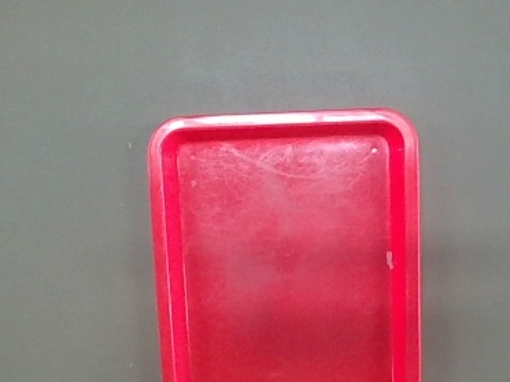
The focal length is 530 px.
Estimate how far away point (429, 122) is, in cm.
53.7
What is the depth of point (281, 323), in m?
0.565
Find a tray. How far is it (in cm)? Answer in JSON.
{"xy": [294, 274], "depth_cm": 55.9}
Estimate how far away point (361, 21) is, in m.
0.529
